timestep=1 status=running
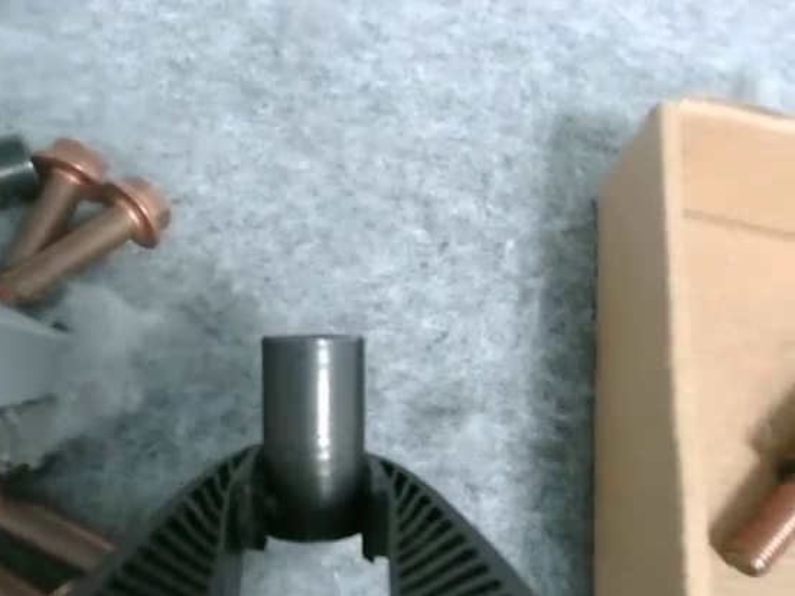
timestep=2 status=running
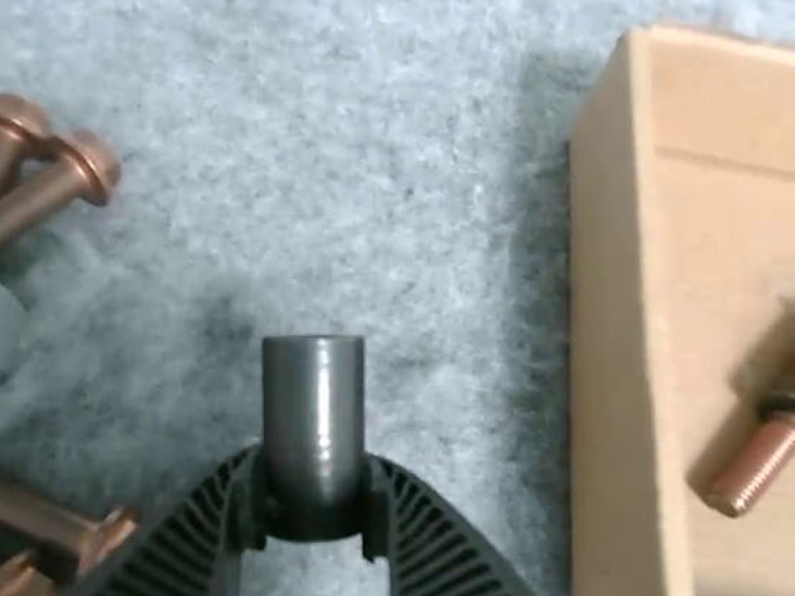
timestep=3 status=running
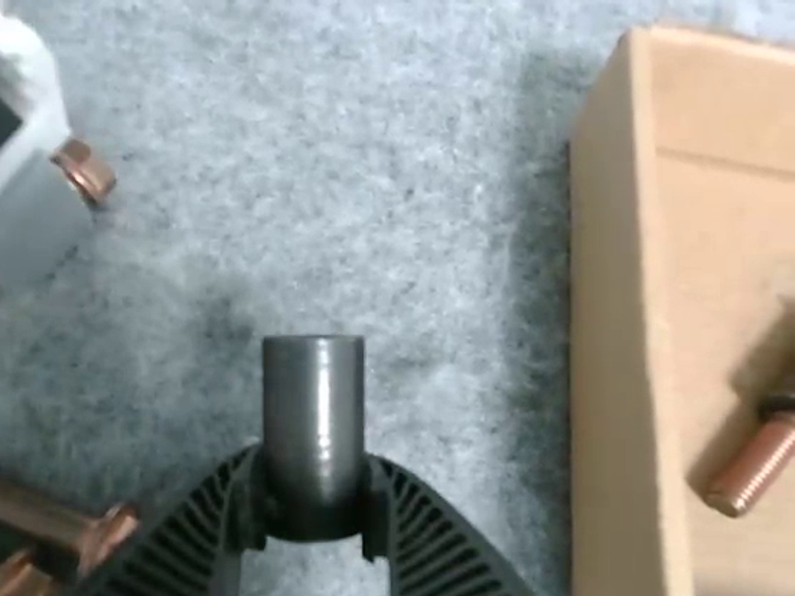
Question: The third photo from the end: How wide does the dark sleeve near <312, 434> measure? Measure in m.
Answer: About 0.018 m

